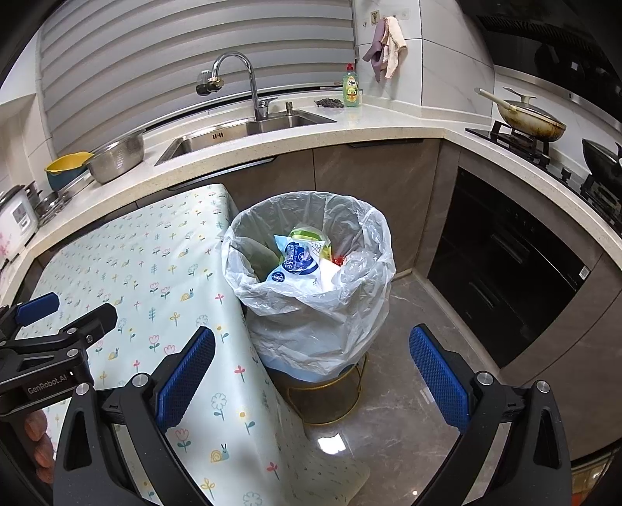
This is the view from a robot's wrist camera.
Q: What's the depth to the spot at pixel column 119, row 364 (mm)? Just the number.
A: 203
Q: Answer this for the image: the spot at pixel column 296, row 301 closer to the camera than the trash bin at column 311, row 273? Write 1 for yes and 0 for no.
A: 1
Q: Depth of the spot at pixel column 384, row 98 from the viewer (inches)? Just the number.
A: 35.9
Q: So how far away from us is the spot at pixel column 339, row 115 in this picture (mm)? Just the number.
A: 764
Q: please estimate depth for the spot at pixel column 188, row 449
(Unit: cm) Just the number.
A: 14.4
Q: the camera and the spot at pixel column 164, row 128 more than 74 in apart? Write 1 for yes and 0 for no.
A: 0
